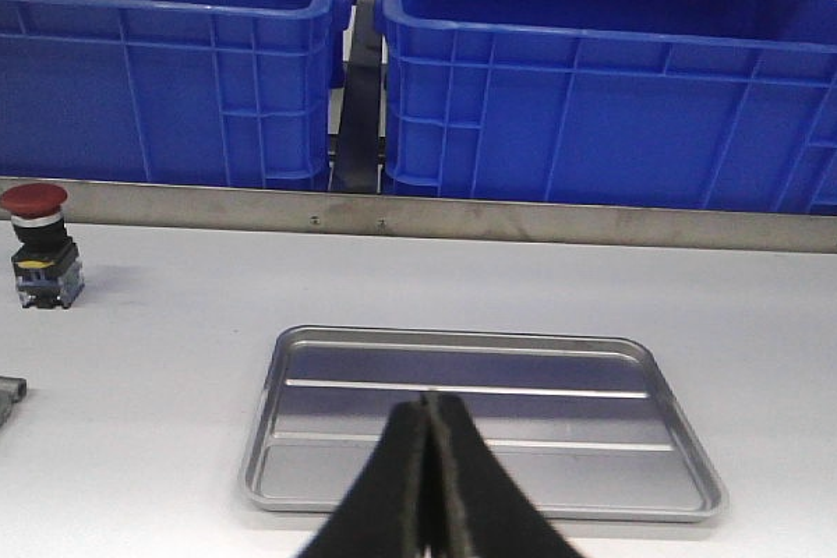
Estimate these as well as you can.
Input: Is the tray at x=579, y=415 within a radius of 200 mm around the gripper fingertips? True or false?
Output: false
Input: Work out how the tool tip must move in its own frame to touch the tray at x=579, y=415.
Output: right by 88 mm; down by 148 mm; forward by 240 mm
